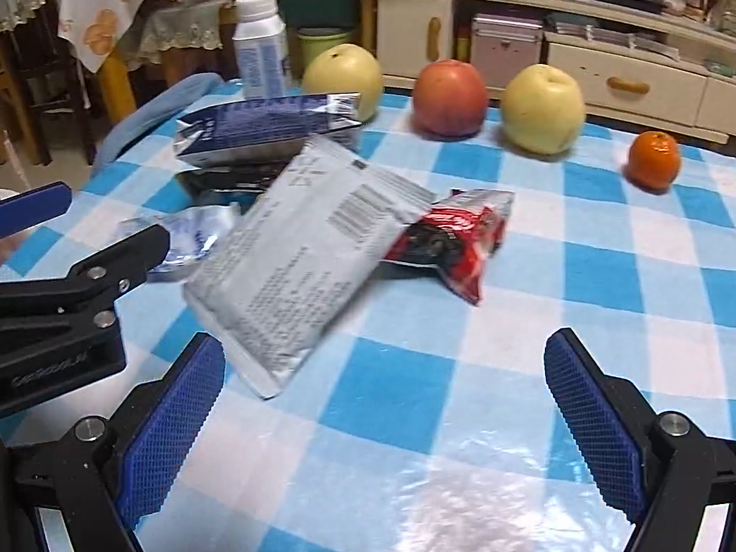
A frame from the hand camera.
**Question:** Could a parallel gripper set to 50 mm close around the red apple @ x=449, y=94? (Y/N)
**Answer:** N

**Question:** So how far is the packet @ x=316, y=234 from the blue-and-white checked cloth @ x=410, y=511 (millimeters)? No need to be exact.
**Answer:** 149 mm

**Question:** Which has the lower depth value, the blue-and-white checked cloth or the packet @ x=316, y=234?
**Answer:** the blue-and-white checked cloth

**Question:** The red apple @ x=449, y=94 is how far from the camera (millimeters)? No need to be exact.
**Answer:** 373 mm

